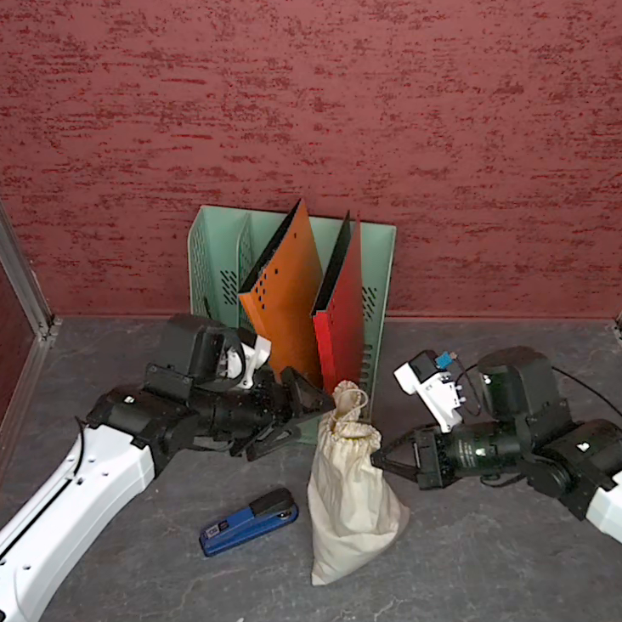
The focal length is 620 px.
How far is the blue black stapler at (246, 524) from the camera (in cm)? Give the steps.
Endpoints: (199, 547), (292, 501)
True span ≈ 15.4 cm
Span in the image = √((292 - 199)² + (547 - 501)²) = 104 px
Depth = focal length × true span / span in the image = 620 × 15.4 / 104 = 91.8 cm
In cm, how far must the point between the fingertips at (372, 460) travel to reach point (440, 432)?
10.5
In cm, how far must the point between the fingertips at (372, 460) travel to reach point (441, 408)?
11.0
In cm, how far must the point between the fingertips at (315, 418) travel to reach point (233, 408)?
13.5
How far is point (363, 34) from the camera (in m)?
0.841
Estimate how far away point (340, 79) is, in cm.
89.0
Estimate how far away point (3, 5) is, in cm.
82.3
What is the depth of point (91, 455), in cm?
52.0
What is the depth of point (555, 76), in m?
0.892
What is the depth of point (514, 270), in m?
1.178
